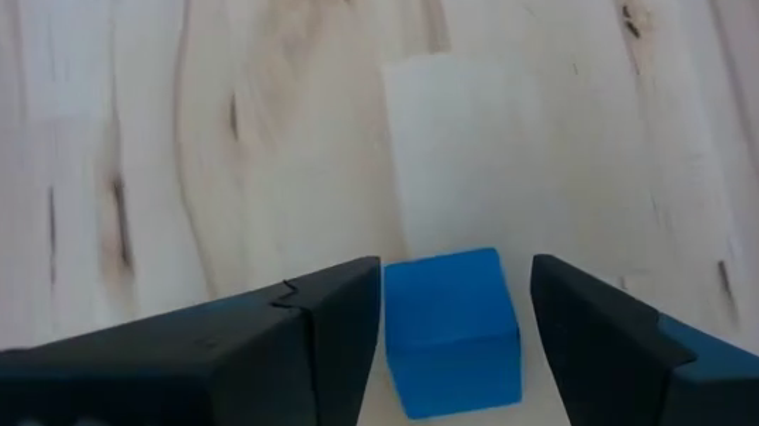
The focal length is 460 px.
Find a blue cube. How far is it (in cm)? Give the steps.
Position in the image: (452, 327)
Endpoints: (438, 256), (464, 411)
Size in the image = sqrt((464 - 438)^2 + (411 - 256)^2) = 157 px
Actual size ≈ 3.8 cm
Depth = focal length * actual size / size in the image = 460 * 3.8 / 157 = 11.1 cm
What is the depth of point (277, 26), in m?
0.14
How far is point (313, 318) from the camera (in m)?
0.07
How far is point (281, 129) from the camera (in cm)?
13.1
